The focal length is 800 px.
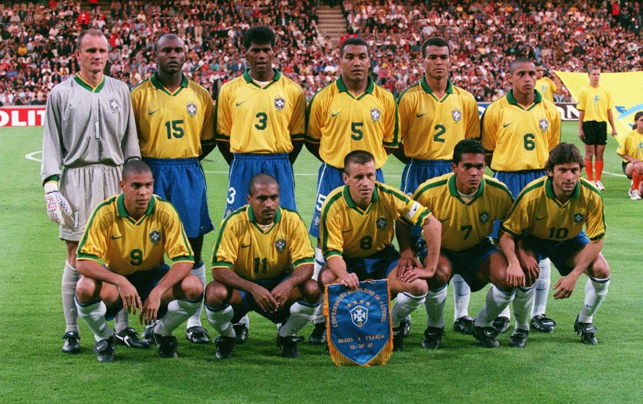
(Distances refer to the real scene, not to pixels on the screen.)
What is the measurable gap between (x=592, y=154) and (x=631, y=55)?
2004 centimetres

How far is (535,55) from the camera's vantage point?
31250 mm

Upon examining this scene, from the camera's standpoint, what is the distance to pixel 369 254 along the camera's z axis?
18.1 ft

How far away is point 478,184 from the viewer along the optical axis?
17.7 feet

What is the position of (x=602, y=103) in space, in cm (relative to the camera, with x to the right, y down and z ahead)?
(475, -166, 1345)

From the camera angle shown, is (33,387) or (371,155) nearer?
(33,387)

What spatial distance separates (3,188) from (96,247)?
8.85 meters

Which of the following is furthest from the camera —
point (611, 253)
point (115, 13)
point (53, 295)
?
point (115, 13)

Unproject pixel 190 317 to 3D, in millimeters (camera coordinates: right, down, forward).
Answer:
(-861, 754, 5215)

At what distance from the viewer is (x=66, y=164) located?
5262 mm

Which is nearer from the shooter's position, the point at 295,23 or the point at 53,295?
the point at 53,295

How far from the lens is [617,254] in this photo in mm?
8336

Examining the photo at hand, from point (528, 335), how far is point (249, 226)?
2161 millimetres

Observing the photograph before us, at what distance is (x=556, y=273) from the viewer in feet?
25.0

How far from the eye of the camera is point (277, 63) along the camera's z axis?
98.0 ft

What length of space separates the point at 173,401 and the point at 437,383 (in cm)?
150

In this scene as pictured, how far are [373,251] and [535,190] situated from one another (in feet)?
3.88

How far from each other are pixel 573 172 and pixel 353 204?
58.0 inches

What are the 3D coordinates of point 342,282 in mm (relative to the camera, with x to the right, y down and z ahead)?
(131, 504, 5004)

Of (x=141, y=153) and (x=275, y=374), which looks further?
(x=141, y=153)

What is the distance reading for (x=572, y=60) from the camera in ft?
103

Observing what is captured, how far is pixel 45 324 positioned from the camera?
582 centimetres

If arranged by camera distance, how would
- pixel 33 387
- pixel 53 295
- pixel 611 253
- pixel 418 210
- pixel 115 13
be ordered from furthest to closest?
pixel 115 13 > pixel 611 253 > pixel 53 295 > pixel 418 210 > pixel 33 387
